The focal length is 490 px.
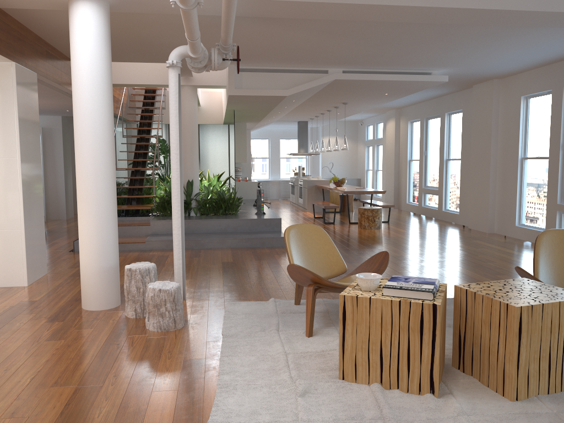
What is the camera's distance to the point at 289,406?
253cm

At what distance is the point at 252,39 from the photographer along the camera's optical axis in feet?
18.7

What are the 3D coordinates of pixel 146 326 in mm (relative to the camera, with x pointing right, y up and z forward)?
(-1038, -881, 3748)

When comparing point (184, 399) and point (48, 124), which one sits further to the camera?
point (48, 124)

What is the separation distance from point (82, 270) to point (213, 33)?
294cm

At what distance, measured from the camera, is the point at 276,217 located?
320 inches

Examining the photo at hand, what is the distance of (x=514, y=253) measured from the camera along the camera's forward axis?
683cm

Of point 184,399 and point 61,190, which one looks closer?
point 184,399

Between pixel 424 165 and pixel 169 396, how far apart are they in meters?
10.2

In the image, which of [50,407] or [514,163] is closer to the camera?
[50,407]

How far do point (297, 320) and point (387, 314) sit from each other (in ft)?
4.49

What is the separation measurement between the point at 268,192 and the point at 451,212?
803cm

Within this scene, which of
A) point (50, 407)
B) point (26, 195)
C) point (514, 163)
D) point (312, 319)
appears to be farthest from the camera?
point (514, 163)

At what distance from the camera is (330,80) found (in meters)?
7.38

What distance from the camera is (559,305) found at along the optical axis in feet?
8.60

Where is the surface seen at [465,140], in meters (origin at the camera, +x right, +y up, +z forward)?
(3.66, 1.42, 9.74)

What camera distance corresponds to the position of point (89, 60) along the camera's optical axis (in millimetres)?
4023

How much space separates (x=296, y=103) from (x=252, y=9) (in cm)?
537

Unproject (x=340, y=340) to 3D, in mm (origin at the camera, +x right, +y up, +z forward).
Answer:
(332, -739, 2795)

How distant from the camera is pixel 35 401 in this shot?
2611 millimetres

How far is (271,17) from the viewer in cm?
458

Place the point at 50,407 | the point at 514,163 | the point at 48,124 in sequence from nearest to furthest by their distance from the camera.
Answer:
the point at 50,407 → the point at 514,163 → the point at 48,124

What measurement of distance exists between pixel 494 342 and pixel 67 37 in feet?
17.7
